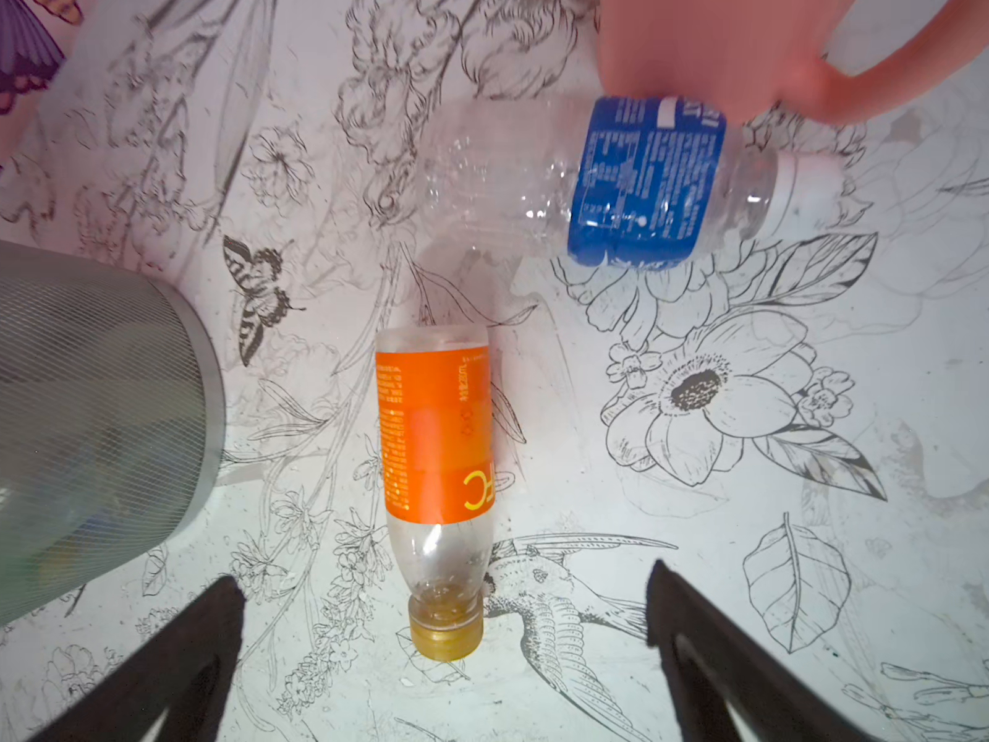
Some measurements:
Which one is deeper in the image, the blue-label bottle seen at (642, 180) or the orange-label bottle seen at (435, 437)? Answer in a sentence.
The orange-label bottle is farther.
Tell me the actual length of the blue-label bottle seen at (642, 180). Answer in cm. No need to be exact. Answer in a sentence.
It measures roughly 19 centimetres.
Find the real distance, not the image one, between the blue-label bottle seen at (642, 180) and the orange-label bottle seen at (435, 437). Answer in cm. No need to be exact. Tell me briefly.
Somewhere around 13 centimetres.
